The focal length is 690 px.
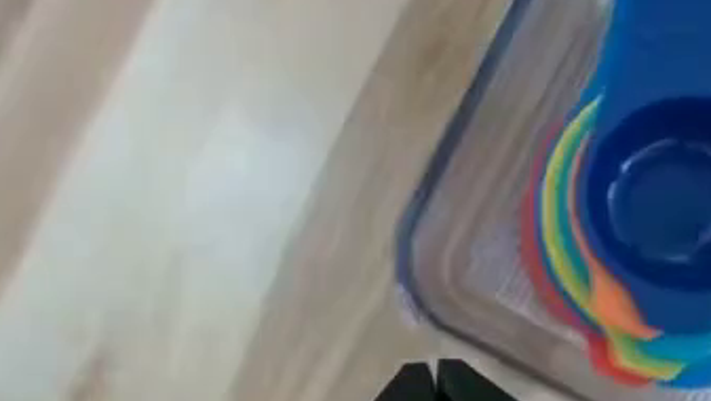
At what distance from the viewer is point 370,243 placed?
254 mm

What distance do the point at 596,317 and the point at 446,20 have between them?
13.6 centimetres

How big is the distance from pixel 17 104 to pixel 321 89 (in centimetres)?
11.9

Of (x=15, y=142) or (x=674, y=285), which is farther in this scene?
(x=15, y=142)

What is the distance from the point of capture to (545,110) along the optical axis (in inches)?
10.15

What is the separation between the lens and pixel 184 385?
0.25 meters

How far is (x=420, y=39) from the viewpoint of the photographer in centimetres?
26.5

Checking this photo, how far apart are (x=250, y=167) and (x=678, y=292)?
6.17 inches

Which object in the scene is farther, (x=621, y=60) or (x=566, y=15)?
(x=566, y=15)

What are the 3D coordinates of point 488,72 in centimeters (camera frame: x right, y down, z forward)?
(5.0, -4.7, 26.1)

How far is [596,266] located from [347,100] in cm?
12.3

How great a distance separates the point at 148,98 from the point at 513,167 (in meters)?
0.14

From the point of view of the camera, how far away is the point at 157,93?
26.8 cm

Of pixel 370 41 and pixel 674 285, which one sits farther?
pixel 370 41

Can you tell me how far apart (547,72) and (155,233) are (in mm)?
159

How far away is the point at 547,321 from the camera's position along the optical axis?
0.24 metres

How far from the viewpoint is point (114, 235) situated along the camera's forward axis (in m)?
0.26

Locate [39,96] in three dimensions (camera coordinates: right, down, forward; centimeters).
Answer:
(-12.3, -4.0, 27.1)

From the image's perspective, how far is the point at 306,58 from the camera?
26.7 centimetres

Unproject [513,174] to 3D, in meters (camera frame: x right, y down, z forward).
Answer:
(0.059, -0.009, 0.255)

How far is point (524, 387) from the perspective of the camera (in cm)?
24.2
